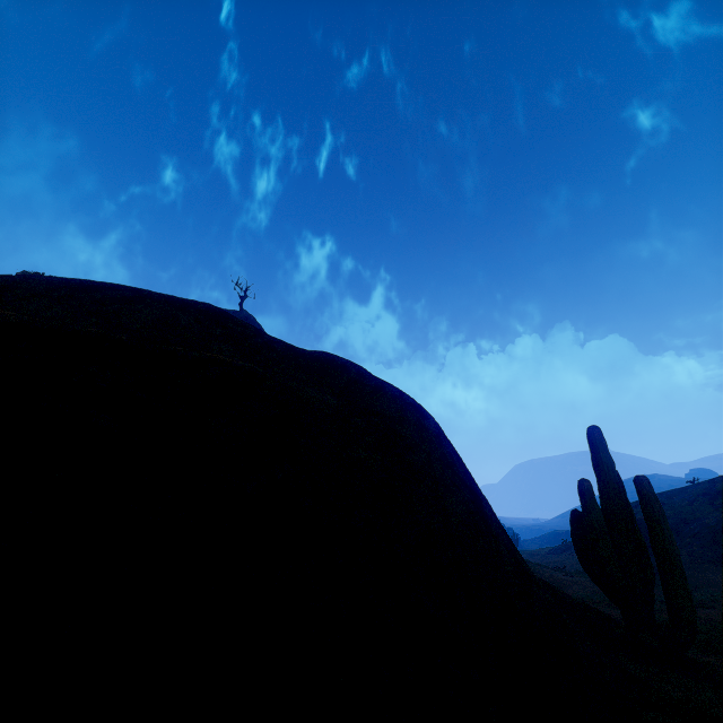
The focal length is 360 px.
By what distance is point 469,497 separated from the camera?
18.3 feet

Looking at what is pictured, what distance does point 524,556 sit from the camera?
40.2 meters

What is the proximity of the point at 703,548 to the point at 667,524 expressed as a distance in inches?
847

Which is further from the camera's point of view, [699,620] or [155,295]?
[699,620]

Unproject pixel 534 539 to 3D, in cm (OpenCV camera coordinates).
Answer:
(3709, 3805, 7731)

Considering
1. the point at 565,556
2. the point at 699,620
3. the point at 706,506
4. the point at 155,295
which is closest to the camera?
the point at 155,295

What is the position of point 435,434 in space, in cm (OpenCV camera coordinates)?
(131, 129, 639)

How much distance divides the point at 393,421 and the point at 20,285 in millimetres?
6593

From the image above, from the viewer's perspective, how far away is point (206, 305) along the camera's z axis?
26.8 ft

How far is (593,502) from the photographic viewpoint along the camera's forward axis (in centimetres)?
704

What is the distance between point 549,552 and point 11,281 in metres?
48.1

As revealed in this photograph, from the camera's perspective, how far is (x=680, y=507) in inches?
1134

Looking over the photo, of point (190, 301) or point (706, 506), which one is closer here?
point (190, 301)

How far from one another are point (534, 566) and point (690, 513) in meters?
16.7

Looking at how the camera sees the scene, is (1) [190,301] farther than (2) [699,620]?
No

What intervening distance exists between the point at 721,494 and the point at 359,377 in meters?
35.7

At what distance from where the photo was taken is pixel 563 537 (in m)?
72.9

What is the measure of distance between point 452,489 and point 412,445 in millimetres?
854

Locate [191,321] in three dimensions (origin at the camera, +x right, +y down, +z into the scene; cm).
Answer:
(-334, -79, 709)

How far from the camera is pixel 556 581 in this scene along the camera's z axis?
16.8 metres

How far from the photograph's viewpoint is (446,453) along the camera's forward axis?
6113mm

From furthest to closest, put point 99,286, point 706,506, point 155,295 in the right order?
point 706,506 > point 155,295 > point 99,286

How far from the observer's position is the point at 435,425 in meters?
6.76
